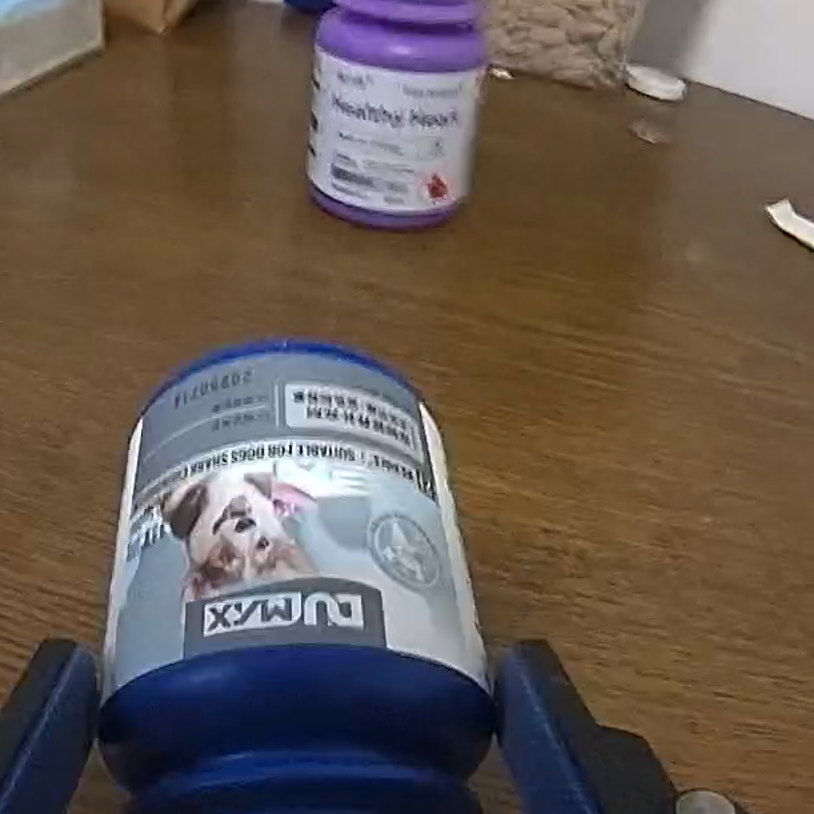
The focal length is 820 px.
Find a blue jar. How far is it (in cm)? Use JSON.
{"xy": [296, 521], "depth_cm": 11.6}
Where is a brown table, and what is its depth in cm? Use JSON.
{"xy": [776, 601], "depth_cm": 18.3}
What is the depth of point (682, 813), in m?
0.073
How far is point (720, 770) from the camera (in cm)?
15.1
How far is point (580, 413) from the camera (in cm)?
22.9
